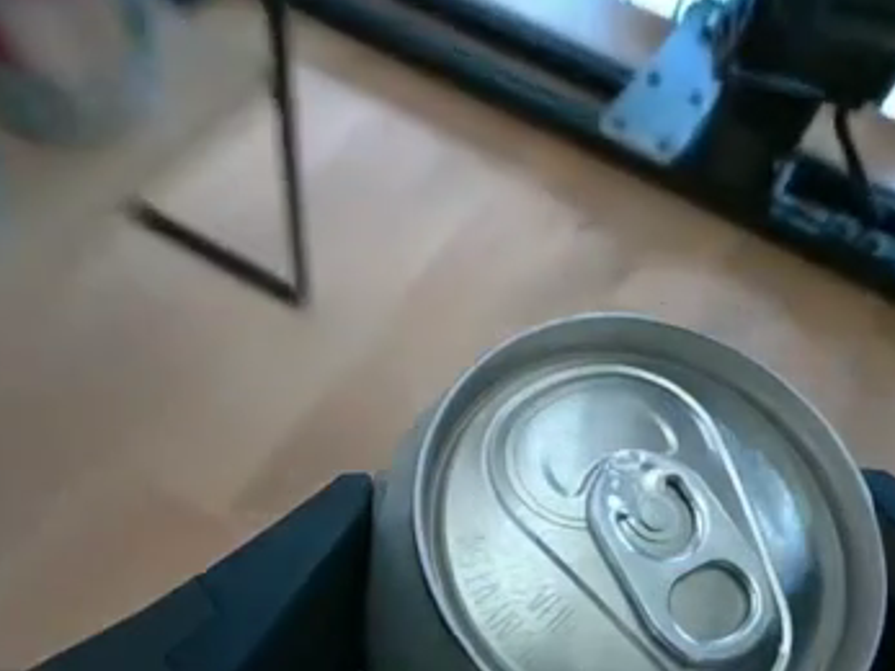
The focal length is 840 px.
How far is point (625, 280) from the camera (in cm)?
47.4
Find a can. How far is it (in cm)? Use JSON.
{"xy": [625, 628], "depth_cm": 8.2}
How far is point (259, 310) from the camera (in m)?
0.422
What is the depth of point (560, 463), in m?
0.091
